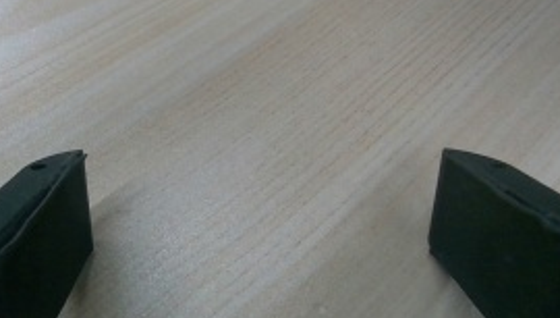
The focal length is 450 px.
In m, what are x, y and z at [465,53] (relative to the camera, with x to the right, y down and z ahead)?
(0.055, -0.032, 0.141)

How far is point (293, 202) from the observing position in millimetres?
112

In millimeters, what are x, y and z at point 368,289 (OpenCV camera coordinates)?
(19, 29, 105)

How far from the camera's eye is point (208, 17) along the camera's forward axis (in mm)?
136

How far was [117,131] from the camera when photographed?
11.5cm

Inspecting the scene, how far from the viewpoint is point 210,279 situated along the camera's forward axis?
0.101 metres

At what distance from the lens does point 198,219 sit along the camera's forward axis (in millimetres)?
107

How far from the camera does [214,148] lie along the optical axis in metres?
0.116

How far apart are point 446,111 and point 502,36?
37 mm

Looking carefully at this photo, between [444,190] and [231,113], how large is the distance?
2.26 inches

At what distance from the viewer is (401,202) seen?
11.6 cm

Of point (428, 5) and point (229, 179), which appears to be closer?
point (229, 179)

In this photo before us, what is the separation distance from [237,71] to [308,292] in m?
0.063

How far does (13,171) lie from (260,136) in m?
0.063

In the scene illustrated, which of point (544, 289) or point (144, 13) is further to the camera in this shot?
point (144, 13)

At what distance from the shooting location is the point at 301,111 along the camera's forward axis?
125 mm

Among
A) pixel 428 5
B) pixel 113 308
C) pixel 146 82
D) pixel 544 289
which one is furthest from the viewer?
pixel 428 5

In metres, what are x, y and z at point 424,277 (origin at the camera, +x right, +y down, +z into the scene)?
(0.032, 0.027, 0.108)

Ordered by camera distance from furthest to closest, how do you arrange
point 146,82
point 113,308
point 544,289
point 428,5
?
point 428,5 > point 146,82 > point 113,308 > point 544,289

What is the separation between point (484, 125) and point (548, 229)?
67mm

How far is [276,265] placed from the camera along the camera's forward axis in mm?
104

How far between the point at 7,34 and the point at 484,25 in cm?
14.7

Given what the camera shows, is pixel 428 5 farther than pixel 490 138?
Yes
